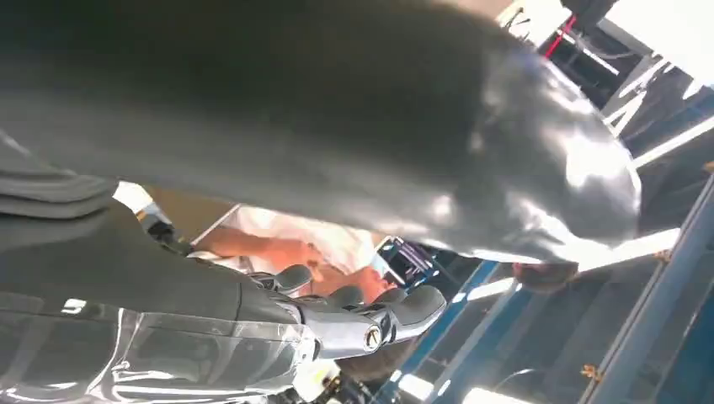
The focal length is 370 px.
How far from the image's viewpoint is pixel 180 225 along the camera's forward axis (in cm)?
34.9

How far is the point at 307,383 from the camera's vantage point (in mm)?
1957

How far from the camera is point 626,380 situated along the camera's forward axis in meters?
2.048
